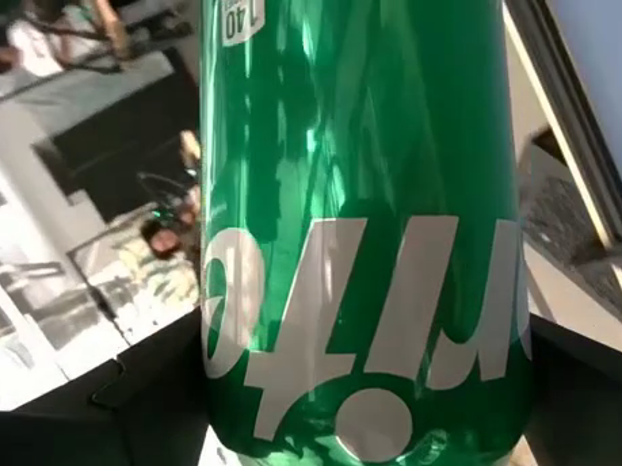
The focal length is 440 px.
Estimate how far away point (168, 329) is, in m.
0.089
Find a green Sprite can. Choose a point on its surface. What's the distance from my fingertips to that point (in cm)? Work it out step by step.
Where the fingertips would meet: at (359, 324), depth ≈ 11.0 cm
Green Sprite can: at (366, 347), depth ≈ 6.7 cm
Forward = object depth − fingertip depth = 6.7 − 11.0 = -4.3 cm
Right of the fingertips ≈ -0.3 cm
Down from the fingertips ≈ -0.4 cm
Total distance = √(forward² + right² + down²) = √((-4.3)² + (-0.3)² + (-0.4)²) = 4.3 cm
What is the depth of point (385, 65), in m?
0.069
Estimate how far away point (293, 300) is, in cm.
6.9
